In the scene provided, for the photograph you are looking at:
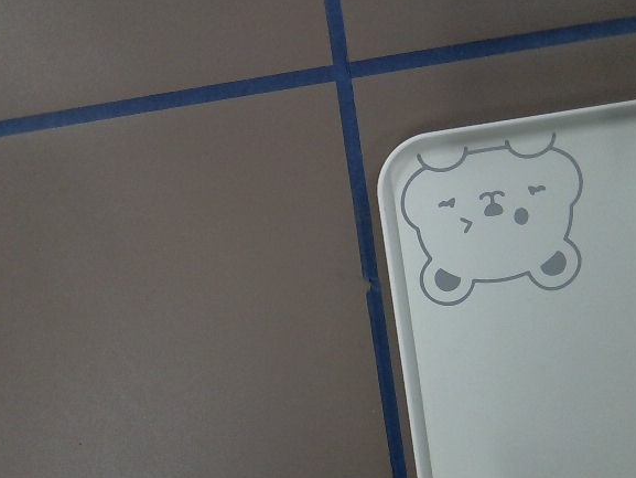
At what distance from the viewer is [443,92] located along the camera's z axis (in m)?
0.320

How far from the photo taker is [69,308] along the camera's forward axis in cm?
33.7

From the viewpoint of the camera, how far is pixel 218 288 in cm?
33.4

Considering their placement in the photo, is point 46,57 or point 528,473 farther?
point 528,473

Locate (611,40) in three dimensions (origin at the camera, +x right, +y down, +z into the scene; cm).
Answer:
(17.8, -12.1, 31.5)

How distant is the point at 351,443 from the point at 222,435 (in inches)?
3.43

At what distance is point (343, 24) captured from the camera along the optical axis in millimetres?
316

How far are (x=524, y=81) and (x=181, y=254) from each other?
0.241 metres

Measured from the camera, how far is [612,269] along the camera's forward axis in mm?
328

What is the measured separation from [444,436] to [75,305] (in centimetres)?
25.9

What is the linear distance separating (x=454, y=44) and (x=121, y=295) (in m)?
0.265

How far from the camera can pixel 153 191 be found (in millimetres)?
328

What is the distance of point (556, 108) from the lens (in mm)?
320

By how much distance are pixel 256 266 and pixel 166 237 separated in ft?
0.200

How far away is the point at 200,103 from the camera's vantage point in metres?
0.322

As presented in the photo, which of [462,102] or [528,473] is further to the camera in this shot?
[528,473]

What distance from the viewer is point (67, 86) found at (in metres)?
0.322

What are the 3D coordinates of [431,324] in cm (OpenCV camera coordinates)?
(7.3, 5.5, 33.2)

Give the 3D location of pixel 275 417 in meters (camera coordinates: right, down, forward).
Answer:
(-0.029, 0.120, 0.342)

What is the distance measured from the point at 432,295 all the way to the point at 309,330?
0.273 ft
